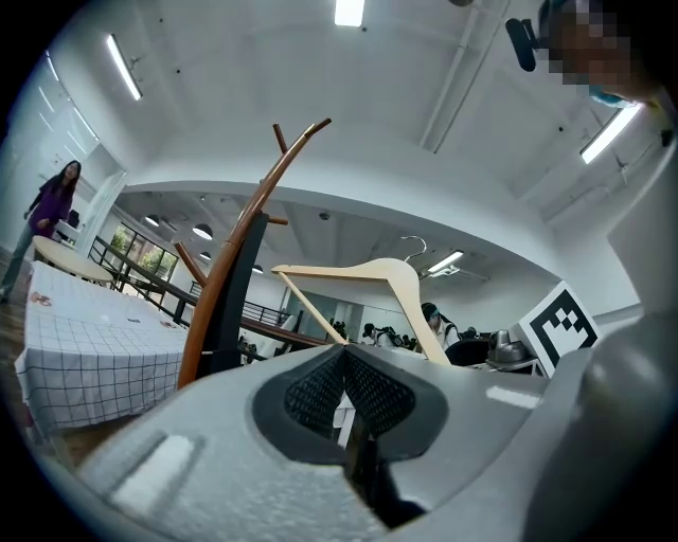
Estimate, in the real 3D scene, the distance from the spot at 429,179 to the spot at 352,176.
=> Approx. 0.9 m.
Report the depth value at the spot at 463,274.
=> Approx. 3.4 m.
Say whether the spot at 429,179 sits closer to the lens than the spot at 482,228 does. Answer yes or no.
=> No.
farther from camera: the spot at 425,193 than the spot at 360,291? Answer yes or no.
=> No.
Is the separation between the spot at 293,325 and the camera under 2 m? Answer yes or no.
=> No.
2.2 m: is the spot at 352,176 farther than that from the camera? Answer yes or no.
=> No.
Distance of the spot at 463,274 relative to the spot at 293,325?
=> Approx. 5.2 m.
